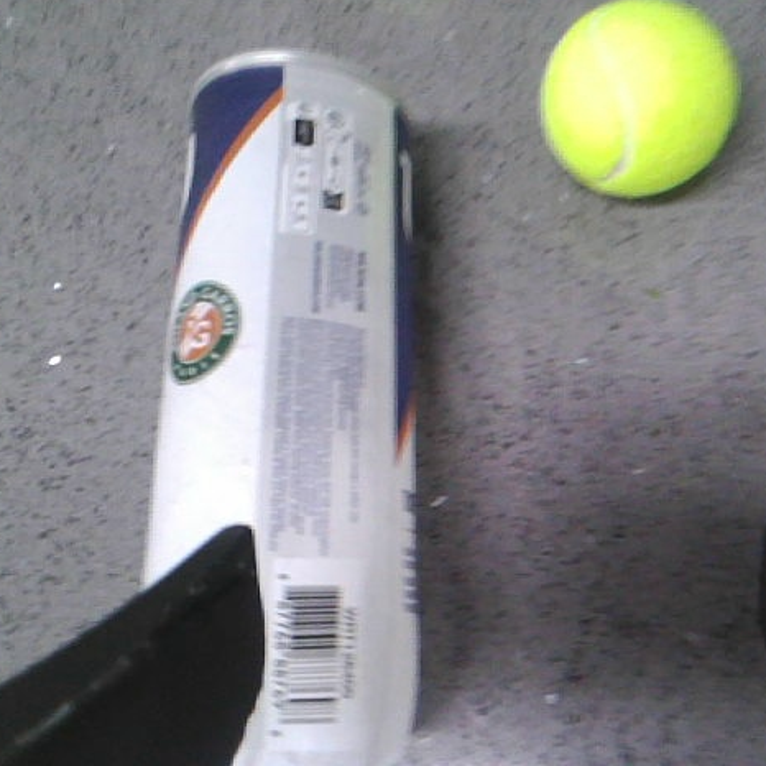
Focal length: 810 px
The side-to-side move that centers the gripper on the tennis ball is 4.2 centimeters right.
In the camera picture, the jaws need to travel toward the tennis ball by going up.
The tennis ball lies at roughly 26.2 centimeters from the camera.
